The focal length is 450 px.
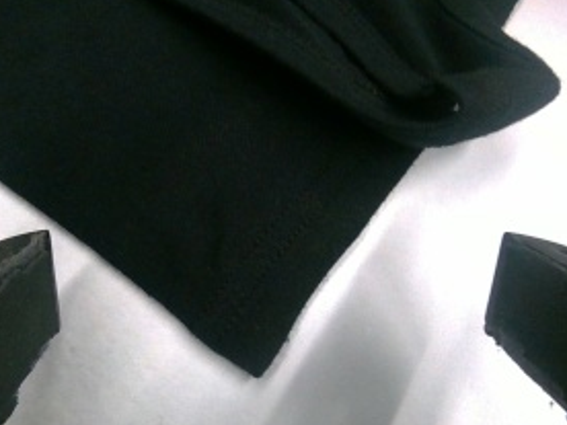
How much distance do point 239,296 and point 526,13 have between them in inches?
6.58

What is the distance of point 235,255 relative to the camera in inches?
4.37

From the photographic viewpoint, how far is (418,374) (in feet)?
0.374

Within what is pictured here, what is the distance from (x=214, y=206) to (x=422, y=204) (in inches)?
2.43

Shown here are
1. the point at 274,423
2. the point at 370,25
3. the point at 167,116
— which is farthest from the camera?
the point at 370,25

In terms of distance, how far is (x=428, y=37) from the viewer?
0.486ft

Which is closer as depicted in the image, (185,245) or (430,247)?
(185,245)

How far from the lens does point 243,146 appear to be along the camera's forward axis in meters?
0.124

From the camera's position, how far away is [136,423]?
9.1cm

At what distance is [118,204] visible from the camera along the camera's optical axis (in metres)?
0.107

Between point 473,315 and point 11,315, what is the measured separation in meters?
0.112

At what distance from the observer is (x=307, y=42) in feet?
0.449

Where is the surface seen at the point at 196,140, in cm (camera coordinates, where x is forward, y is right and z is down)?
(12.1, -2.4, -2.0)

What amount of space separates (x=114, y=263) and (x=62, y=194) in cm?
2.2

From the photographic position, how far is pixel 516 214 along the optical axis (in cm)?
14.5

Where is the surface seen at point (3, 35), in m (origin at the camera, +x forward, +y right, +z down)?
(0.116, -0.078, -0.050)

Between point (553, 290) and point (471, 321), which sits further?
point (471, 321)

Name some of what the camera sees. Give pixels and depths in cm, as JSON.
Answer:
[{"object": "folded hem", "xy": [413, 95], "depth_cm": 12.0}]
